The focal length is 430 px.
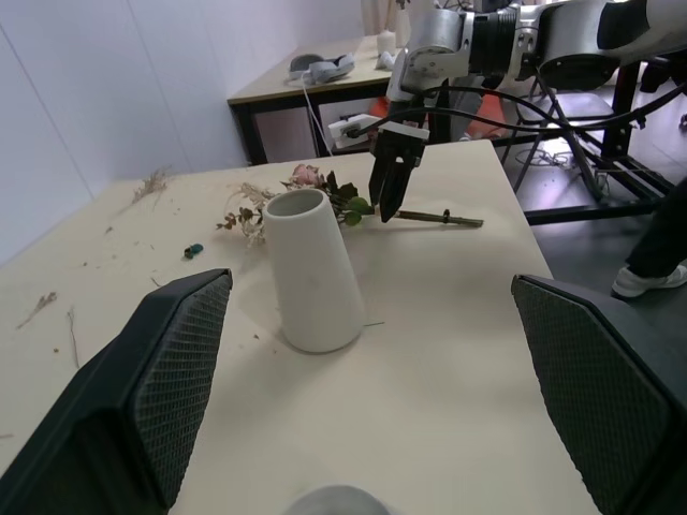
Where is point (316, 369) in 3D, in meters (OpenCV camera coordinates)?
(-0.024, 0.096, 0.367)

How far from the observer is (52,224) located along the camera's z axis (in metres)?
0.708

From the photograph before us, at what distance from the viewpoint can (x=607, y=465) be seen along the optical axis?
0.068 metres

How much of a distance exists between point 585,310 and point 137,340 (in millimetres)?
77

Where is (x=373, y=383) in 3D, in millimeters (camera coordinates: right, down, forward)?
(24, 101, 344)

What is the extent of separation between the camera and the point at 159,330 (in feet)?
0.227

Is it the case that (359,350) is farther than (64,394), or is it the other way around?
(359,350)

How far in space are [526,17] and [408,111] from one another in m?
0.134

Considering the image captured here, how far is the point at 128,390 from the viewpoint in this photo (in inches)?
2.32

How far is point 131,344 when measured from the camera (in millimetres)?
66

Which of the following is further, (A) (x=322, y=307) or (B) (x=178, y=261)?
(B) (x=178, y=261)

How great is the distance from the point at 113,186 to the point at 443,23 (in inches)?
28.48

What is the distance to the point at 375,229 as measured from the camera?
1.830ft

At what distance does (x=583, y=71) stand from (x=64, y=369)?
0.562 metres

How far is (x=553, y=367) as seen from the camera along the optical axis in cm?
8.6

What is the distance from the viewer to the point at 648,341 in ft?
0.219

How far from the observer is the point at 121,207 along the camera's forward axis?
775 millimetres

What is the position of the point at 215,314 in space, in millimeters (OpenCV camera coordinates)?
(-28, 12, 94)

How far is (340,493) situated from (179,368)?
0.772 feet

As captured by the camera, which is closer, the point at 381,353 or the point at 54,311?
the point at 381,353

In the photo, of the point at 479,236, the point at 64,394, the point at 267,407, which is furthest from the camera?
the point at 479,236

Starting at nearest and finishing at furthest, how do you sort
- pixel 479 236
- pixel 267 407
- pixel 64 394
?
pixel 64 394 < pixel 267 407 < pixel 479 236
